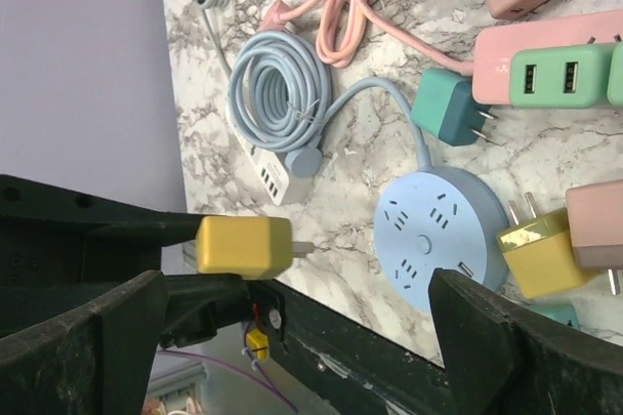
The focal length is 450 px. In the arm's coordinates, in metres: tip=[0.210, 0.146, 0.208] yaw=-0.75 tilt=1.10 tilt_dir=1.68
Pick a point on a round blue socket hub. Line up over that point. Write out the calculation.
Round blue socket hub: pixel (439, 216)
Spot straight below the gripper: (562, 209)
Offset right in the picture ≈ -0.084 m
Offset up in the picture ≈ -0.020 m
Picture right, in the arm's axes = (cos(yaw), sin(yaw)) = (cos(-0.75), sin(-0.75)) = (0.732, -0.682)
Picture up, in the arm's axes = (-sin(yaw), cos(yaw)) = (0.682, 0.732)
Move = offset right × picture right + offset up × picture up = -0.084 × (0.732, -0.682) + (-0.020) × (0.682, 0.732) = (-0.075, 0.043) m
Target = tip + move = (0.210, 0.146) + (-0.075, 0.043) = (0.135, 0.189) m
Distance to move = √((-0.075)² + 0.043²) = 0.086 m
Lined up already (within 0.02 m)? 0.086 ≥ 0.02, so no
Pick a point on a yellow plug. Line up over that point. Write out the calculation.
Yellow plug: pixel (535, 245)
Spot straight below the gripper: (562, 209)
Offset right in the picture ≈ -0.013 m
Offset up in the picture ≈ -0.024 m
Picture right, in the arm's axes = (cos(yaw), sin(yaw)) = (cos(-0.75), sin(-0.75)) = (0.732, -0.682)
Picture up, in the arm's axes = (-sin(yaw), cos(yaw)) = (0.682, 0.732)
Move = offset right × picture right + offset up × picture up = -0.013 × (0.732, -0.682) + (-0.024) × (0.682, 0.732) = (-0.026, -0.009) m
Target = tip + move = (0.210, 0.146) + (-0.026, -0.009) = (0.184, 0.137) m
Distance to move = √((-0.026)² + (-0.009)²) = 0.028 m
Lined up already (within 0.02 m)? 0.028 ≥ 0.02, so no
